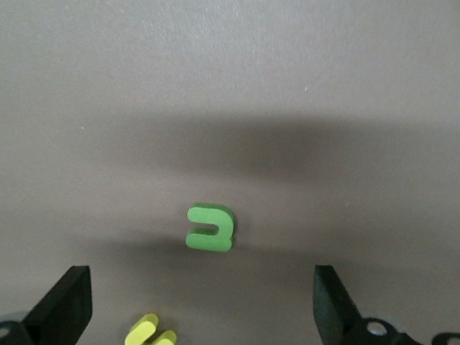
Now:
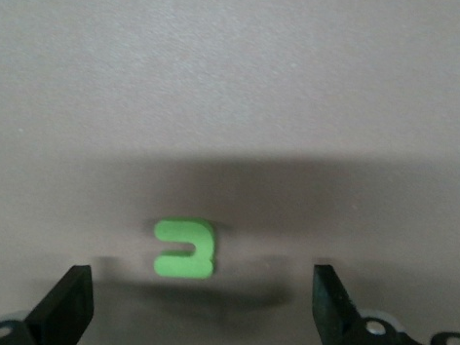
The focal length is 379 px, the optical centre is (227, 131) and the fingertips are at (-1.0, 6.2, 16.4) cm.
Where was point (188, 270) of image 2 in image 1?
[212, 245]
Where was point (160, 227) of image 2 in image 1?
[191, 211]
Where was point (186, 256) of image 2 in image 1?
[210, 234]
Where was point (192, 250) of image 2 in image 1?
[216, 230]
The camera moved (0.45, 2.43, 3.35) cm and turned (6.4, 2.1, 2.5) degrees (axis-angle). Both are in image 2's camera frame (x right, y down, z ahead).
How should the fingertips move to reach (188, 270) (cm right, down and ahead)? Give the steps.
In image 1: (212, 245)
Lens distortion: small
With the camera's turn undone = (212, 245) rotated by (-6.4, -2.1, -2.5) degrees = (203, 294)
Disparity in y = 294 - 270 = 24 px
Pixels from centre = 294 - 131 = 163 px
Depth = (focal length * move down - pixels from centre * move ahead) / disparity = (379 * 2.43 - 163 * 3.35) / 24 = (920.97 - 546.05) / 24 = 374.92 / 24 = 15.6 cm
Right of the camera = (x - centre x) * depth / focal length = (188 - 227) * 15.6 / 379 = -1.6 cm
Down from the camera = (y - centre y) * depth / focal length = (270 - 131) * 15.6 / 379 = 5.7 cm
Offset = (right, down, depth) - fingertips = (-1.6, 5.7, 15.6) - (-1.0, 6.2, 16.4) = (-0.6, -0.5, -0.8) cm
Between the fingers? yes
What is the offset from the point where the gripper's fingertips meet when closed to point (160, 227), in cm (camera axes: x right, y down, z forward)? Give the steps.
In image 1: (191, 211)
Lens distortion: small
With the camera's turn undone = (191, 211) rotated by (-6.4, -2.1, -2.5) degrees = (180, 259)
Disparity in y = 259 - 227 = 32 px
Pixels from centre = 259 - 131 = 128 px
Depth = (focal length * move down - pixels from centre * move ahead) / disparity = (379 * 2.43 - 128 * 3.35) / 32 = (920.97 - 428.8) / 32 = 492.17 / 32 = 15.4 cm
Right of the camera = (x - centre x) * depth / focal length = (160 - 227) * 15.4 / 379 = -2.7 cm
Down from the camera = (y - centre y) * depth / focal length = (227 - 131) * 15.4 / 379 = 3.9 cm
Offset = (right, down, depth) - fingertips = (-2.7, 3.9, 15.4) - (-1.0, 6.2, 16.4) = (-1.7, -2.3, -1.0) cm
Between the fingers? no
